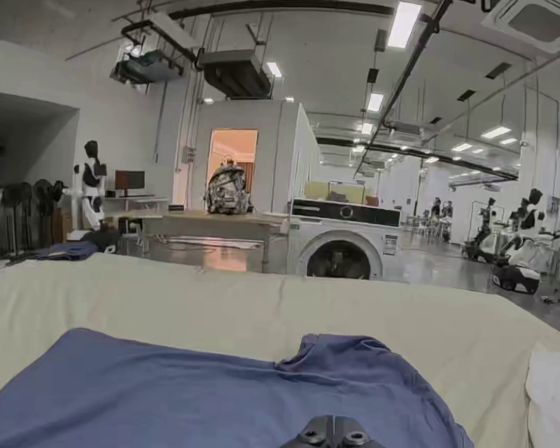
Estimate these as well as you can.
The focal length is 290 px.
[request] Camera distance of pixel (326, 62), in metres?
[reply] About 7.390 metres.
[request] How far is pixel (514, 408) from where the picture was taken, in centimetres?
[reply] About 27.8 centimetres.
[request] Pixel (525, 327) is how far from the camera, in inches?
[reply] About 22.9 inches.
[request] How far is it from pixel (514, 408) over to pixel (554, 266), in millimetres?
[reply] About 6203 millimetres.
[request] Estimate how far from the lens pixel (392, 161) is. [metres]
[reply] About 7.424 metres.
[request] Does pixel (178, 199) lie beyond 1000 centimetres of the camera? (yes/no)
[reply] No.
